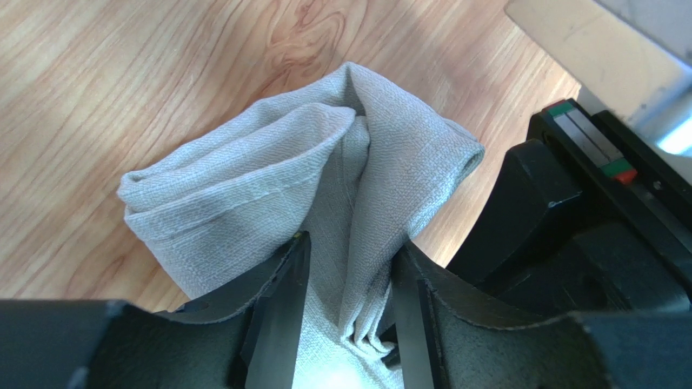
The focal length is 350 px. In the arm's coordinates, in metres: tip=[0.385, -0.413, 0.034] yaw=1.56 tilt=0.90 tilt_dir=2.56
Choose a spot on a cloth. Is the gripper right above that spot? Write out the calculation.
Cloth: pixel (244, 186)
Where the gripper would land: (349, 242)
Gap right in the picture ≈ -0.044 m
Gap up in the picture ≈ 0.027 m
Picture right, in the arm's axes = (cos(yaw), sin(yaw)) = (cos(1.56), sin(1.56)) = (0.011, 1.000)
Picture up, in the arm's axes = (-sin(yaw), cos(yaw)) = (-1.000, 0.011)
Move = gap right × picture right + gap up × picture up = -0.044 × (0.011, 1.000) + 0.027 × (-1.000, 0.011) = (-0.027, -0.044) m
Target = tip + move = (0.385, -0.413) + (-0.027, -0.044) = (0.358, -0.457) m
Distance to move = √((-0.027)² + (-0.044)²) = 0.052 m
Lined up (within 0.02 m)? 0.052 ≥ 0.02, so no
